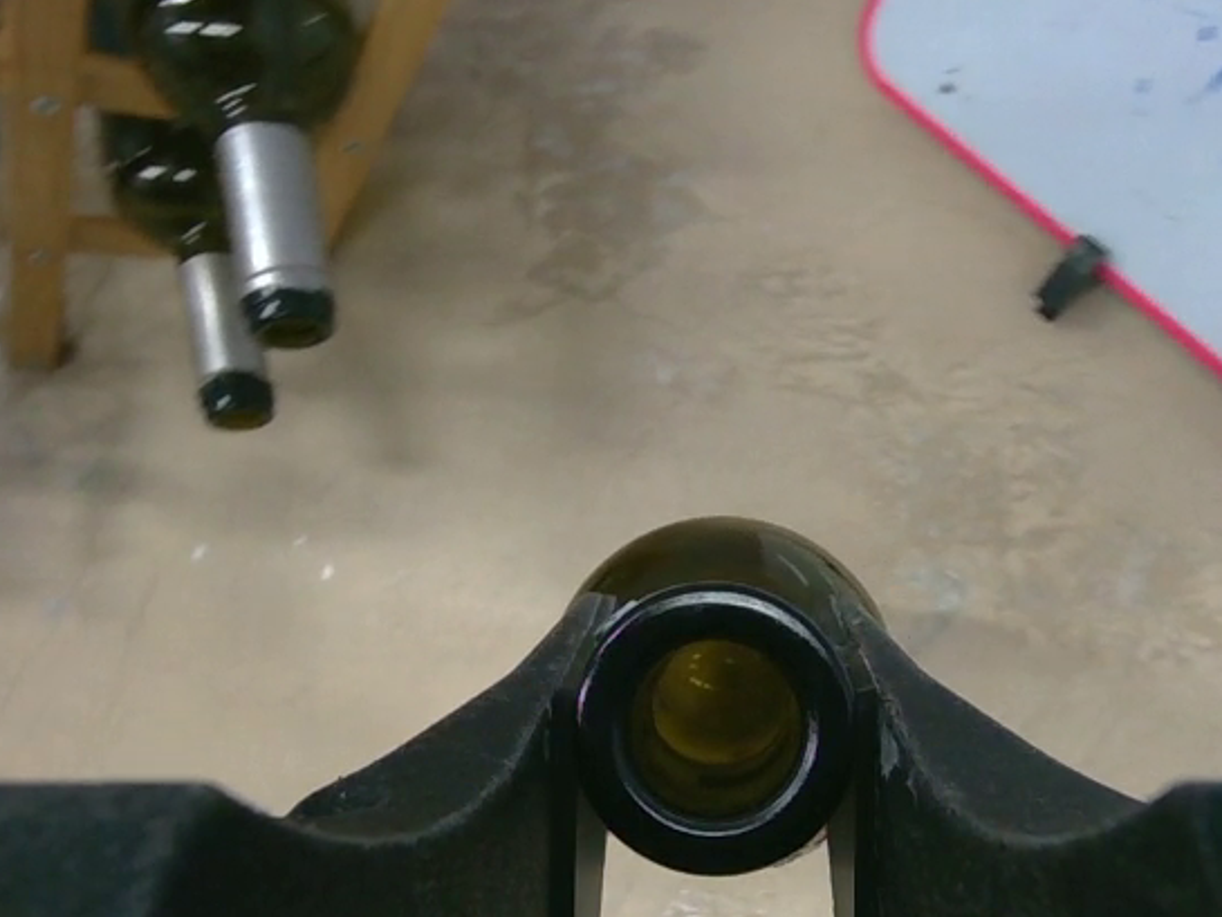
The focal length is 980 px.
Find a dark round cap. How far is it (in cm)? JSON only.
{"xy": [292, 315], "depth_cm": 30.4}
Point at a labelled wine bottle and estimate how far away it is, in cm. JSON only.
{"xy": [238, 25], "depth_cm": 31.4}
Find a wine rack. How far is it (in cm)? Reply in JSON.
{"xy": [28, 59], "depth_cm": 31.5}
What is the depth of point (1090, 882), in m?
0.046
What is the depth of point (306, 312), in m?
0.305
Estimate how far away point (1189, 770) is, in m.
0.380
